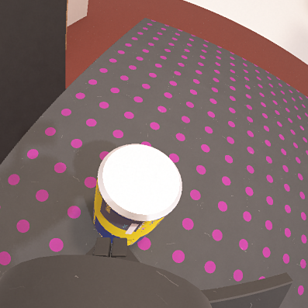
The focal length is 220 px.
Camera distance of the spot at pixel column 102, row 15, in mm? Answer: 2264 mm
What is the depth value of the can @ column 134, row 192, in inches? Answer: 6.9 in
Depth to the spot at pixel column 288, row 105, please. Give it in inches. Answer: 23.0 in
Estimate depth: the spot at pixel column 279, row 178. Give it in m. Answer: 0.394 m
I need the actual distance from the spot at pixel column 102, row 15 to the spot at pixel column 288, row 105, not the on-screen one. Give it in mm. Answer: 2460 mm
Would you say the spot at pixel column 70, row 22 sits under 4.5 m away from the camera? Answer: Yes
